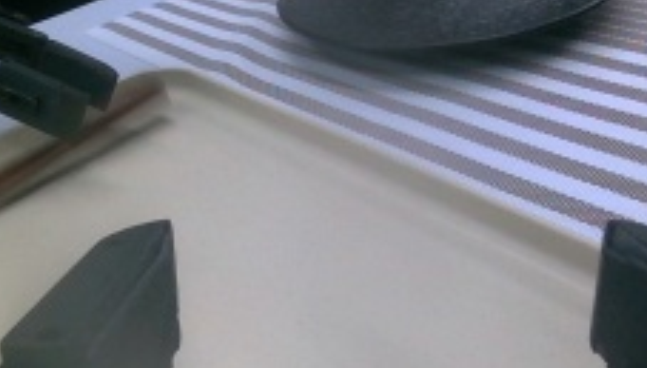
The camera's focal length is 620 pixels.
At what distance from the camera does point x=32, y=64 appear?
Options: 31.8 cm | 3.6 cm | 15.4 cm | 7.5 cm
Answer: 31.8 cm
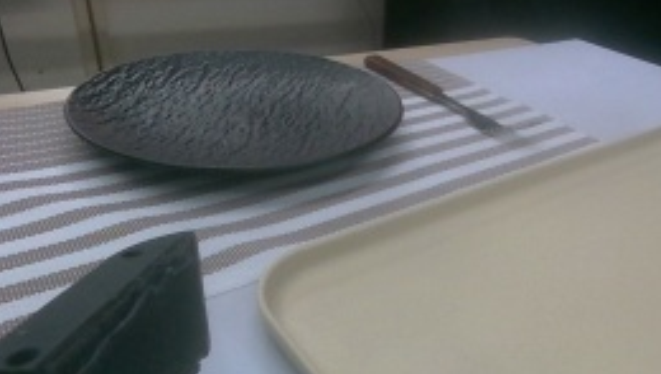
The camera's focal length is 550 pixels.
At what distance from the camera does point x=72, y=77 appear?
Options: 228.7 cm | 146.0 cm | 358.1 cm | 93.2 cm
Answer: 146.0 cm
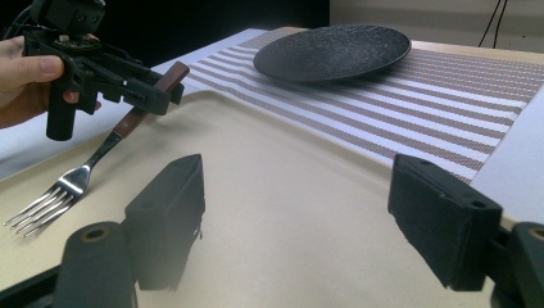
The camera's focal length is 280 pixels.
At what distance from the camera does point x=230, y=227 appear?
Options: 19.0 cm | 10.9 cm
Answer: 19.0 cm
